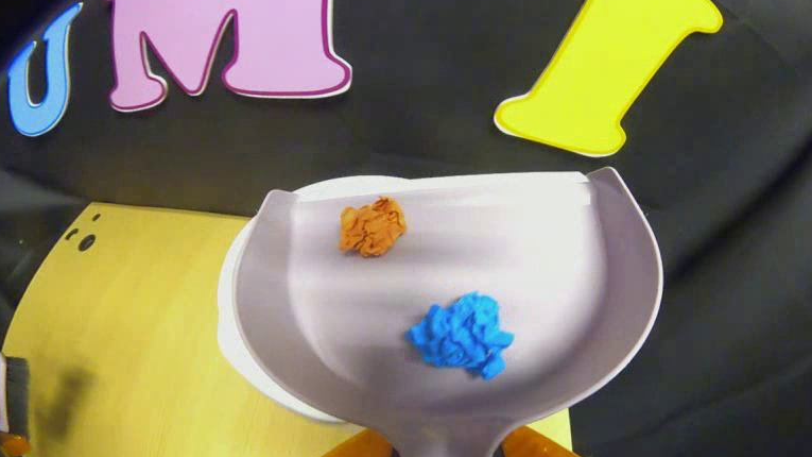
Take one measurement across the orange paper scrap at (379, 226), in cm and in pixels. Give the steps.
Physical size ~ 3.9 cm
Edge pixels: (341, 238), (403, 219)
Size in the image = sqrt((403 - 341)**2 + (238 - 219)**2) = 65 px
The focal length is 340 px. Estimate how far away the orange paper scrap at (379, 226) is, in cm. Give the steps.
Distance from the camera = focal length * physical size / size in the image = 340 * 3.9 / 65 = 20.4 cm
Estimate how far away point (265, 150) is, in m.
0.361
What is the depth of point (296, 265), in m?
0.194
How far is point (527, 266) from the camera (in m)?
0.176
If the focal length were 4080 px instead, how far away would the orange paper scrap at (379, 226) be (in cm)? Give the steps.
Distance from the camera = focal length * physical size / size in the image = 4080 * 3.9 / 65 = 244.8 cm
